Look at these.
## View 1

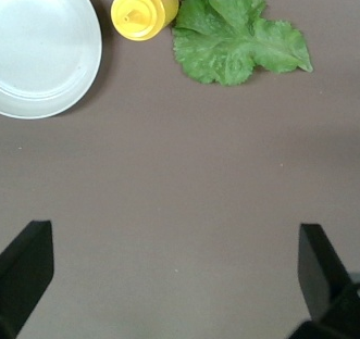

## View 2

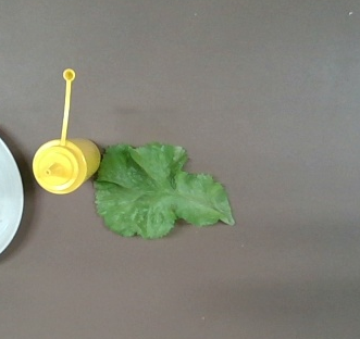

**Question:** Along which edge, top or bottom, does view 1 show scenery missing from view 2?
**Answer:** bottom

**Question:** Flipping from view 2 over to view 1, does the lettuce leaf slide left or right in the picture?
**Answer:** right

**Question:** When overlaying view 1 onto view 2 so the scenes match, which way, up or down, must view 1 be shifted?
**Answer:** down

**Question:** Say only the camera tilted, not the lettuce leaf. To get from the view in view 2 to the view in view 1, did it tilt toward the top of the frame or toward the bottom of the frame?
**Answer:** toward the bottom of the frame

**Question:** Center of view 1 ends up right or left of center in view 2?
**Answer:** left

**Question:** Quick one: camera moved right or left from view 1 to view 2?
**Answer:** right

